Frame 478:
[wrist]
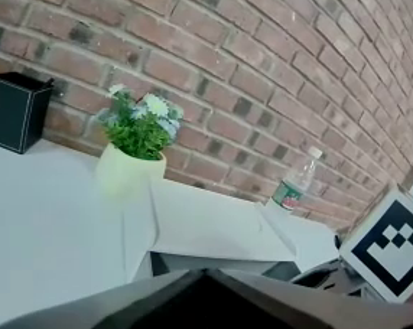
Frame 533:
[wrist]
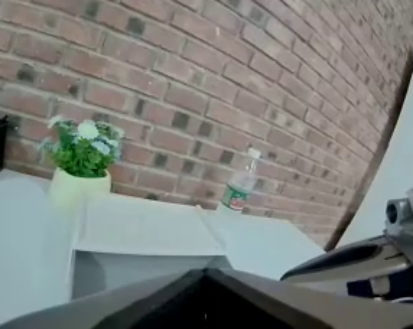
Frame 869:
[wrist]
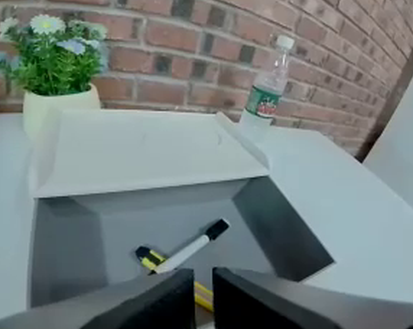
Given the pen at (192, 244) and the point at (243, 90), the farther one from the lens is the point at (243, 90).
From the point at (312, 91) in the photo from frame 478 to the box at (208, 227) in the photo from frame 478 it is 48.2 cm.
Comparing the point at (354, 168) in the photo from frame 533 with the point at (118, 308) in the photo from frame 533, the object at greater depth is the point at (354, 168) in the photo from frame 533.
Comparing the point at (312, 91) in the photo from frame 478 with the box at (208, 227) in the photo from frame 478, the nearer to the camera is the box at (208, 227) in the photo from frame 478.
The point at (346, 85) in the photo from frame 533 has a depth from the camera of 77.8 cm.
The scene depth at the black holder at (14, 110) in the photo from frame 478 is 27.7 cm.
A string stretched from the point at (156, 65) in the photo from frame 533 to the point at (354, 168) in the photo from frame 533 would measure 107.9 cm.
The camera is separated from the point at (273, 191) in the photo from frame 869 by 24.6 cm.
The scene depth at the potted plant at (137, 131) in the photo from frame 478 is 34.3 cm.
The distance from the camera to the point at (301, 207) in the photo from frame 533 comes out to 92.5 cm.
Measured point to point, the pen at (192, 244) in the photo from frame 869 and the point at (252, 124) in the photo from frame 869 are 32.4 cm apart.
